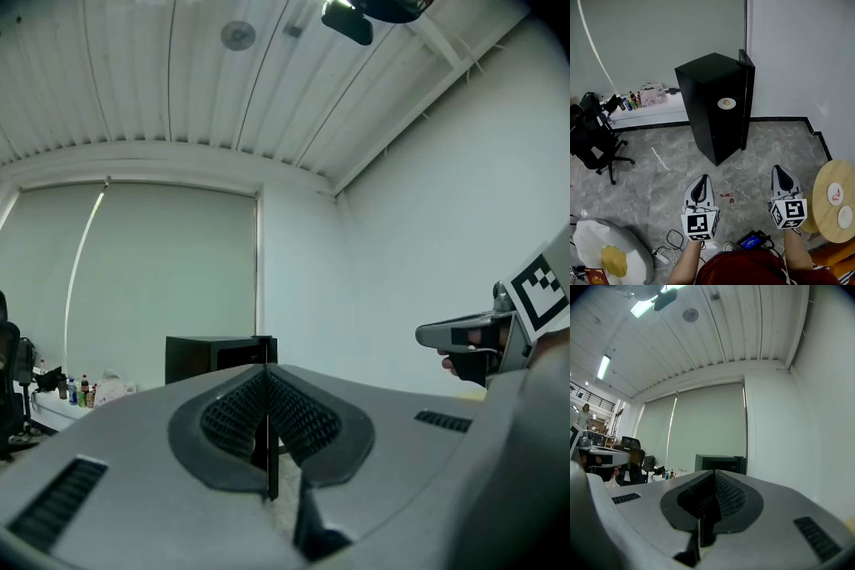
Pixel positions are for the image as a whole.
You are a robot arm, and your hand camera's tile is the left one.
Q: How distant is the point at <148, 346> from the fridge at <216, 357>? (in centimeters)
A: Looks like 107.5 centimeters.
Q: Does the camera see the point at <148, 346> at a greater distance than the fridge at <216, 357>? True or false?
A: true
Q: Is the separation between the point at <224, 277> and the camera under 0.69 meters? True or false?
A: false
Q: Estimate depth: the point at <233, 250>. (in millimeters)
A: The camera is 1696 millimeters from the point at <233, 250>.
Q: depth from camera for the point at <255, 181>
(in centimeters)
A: Close to 180.5 centimeters.
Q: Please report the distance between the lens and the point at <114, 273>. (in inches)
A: Estimated at 45.0 inches.
